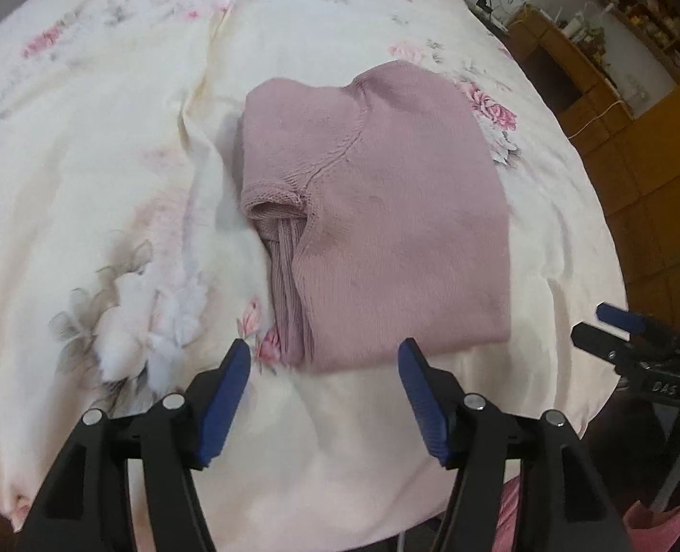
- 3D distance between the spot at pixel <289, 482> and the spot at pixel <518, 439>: 6 inches
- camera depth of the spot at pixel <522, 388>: 10 inches
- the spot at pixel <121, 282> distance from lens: 6 inches
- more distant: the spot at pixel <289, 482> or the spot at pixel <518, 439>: the spot at pixel <289, 482>
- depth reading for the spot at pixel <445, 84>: 10 inches
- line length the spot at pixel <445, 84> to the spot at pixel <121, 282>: 13 inches
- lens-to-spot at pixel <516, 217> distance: 13 inches
